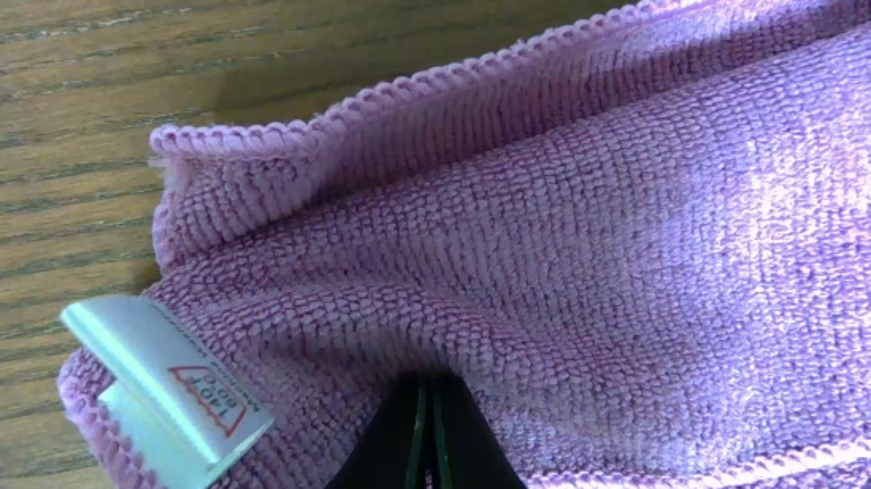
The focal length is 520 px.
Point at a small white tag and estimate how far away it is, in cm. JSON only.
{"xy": [192, 419], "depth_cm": 7.7}
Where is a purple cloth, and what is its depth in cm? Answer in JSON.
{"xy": [602, 219], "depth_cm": 8.8}
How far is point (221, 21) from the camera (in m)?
0.095
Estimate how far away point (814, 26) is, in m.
0.092
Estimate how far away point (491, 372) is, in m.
0.087
